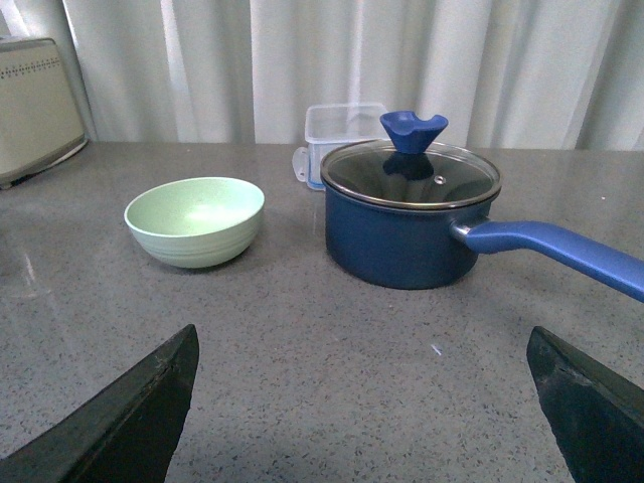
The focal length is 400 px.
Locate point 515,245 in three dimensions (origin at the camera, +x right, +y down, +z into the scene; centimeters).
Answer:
(13.7, -0.1, 28.3)

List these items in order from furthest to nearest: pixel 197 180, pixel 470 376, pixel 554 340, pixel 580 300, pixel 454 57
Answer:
1. pixel 454 57
2. pixel 197 180
3. pixel 580 300
4. pixel 470 376
5. pixel 554 340

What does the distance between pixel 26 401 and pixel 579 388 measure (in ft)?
1.06

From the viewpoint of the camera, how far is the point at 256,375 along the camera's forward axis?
286 mm

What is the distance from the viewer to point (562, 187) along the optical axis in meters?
0.58

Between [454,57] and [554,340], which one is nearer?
[554,340]

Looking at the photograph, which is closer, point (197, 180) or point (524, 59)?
point (197, 180)

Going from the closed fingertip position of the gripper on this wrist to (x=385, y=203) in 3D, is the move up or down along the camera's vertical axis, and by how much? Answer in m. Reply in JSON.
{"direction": "up", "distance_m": 0.057}

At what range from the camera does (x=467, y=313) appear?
34.2 centimetres

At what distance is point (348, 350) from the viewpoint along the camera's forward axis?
1.005ft

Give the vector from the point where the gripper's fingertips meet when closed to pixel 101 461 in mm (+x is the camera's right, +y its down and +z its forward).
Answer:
(-43, 12, -37)

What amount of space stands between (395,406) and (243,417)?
3.93 inches

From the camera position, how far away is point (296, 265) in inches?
15.96

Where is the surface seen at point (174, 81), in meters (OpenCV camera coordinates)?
(-0.261, -0.292, 0.702)

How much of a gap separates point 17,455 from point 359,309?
298mm

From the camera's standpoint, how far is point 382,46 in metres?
0.66

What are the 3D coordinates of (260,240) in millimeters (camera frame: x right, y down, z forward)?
(-69, -6, 446)

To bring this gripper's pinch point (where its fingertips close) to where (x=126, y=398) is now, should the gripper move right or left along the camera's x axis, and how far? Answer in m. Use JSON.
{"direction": "left", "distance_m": 0.043}

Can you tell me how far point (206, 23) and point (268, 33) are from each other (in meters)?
0.10

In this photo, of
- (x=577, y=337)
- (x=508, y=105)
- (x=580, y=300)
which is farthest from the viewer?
(x=508, y=105)

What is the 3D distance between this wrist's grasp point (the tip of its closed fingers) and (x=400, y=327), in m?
0.24

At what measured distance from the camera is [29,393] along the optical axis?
273 millimetres

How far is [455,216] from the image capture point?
1.067 ft

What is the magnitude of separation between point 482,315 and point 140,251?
348 mm

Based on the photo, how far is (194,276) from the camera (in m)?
0.39

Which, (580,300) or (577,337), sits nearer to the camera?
(577,337)

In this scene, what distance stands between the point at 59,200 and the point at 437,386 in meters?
0.54
